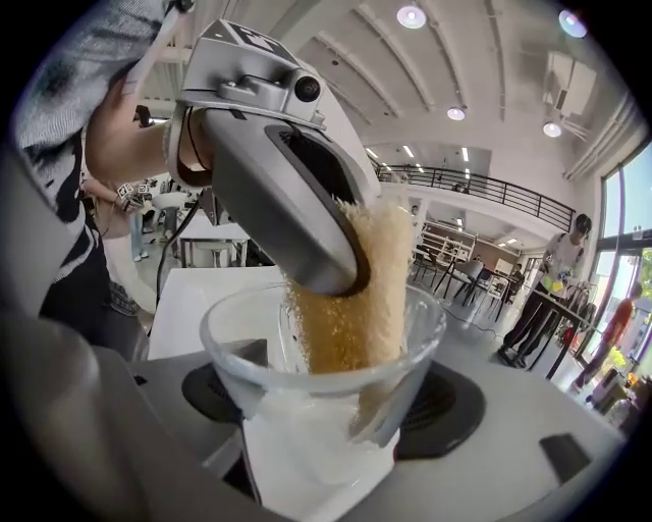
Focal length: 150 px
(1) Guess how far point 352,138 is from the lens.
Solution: Approximately 290.8cm.
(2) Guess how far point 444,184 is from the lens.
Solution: Approximately 447.9cm.
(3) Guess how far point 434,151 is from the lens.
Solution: Approximately 491.7cm.
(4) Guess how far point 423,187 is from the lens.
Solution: Approximately 464.8cm.
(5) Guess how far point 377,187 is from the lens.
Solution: Approximately 408.9cm.
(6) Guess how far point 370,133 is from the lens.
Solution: Approximately 569.1cm.
